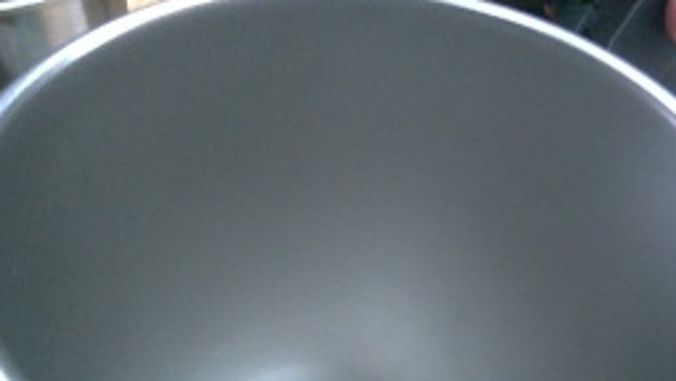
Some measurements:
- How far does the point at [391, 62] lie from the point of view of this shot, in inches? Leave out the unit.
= 3.8
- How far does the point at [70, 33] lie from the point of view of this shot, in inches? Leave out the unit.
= 6.6
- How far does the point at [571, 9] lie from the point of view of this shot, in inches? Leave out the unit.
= 7.9
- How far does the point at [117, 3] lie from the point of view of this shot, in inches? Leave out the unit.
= 7.1
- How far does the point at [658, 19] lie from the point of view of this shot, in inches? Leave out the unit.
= 7.3
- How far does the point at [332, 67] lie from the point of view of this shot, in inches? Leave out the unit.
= 3.8
